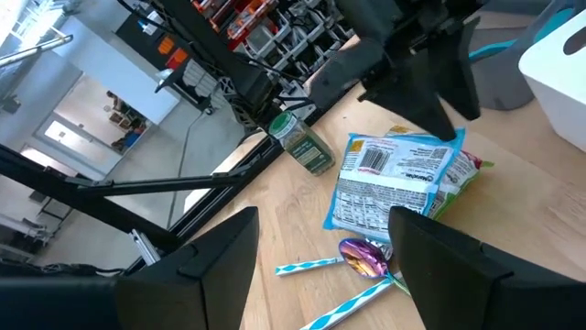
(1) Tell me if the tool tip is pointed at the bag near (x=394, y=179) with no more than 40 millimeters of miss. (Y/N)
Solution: N
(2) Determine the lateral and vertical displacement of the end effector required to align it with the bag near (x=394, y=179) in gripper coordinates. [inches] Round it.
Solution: Move the gripper 3 inches right and 2 inches down.
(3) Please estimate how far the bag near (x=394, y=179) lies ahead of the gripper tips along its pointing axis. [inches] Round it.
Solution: 6 inches or so.
